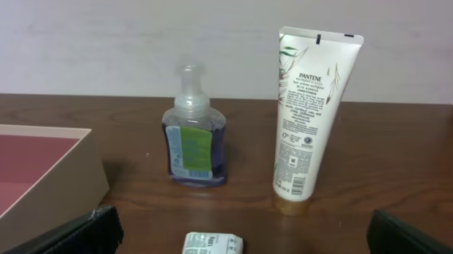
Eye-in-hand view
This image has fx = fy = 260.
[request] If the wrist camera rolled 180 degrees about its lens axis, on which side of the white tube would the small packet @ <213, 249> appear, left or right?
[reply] right
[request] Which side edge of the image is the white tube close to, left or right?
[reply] right
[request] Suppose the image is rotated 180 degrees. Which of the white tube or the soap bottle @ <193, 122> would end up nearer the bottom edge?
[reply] the white tube
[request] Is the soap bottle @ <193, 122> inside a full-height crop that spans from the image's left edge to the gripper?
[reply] yes
